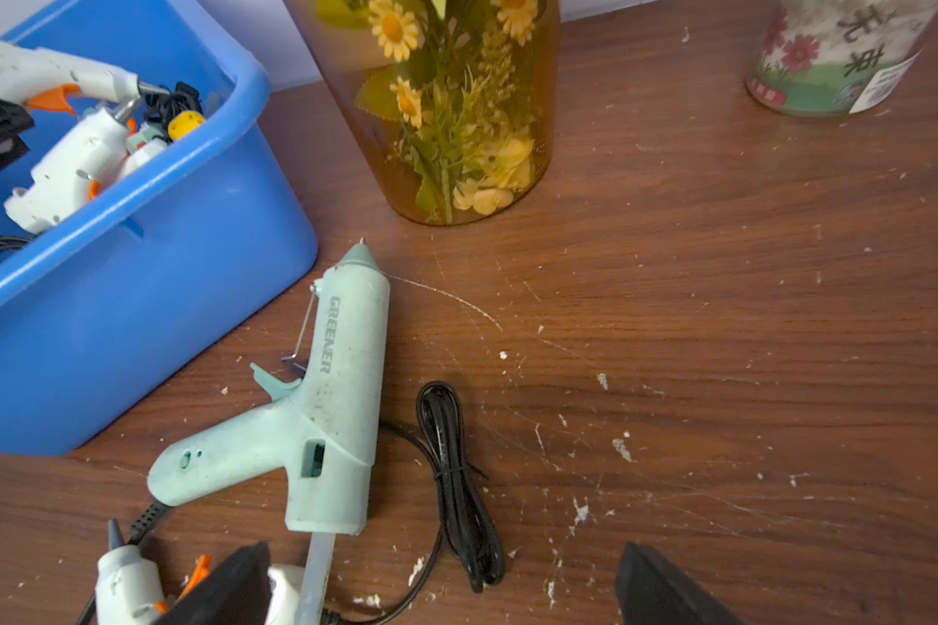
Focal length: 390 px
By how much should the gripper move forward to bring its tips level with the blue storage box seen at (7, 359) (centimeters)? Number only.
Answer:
12.8
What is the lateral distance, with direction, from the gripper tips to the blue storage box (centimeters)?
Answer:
24.3 to the left
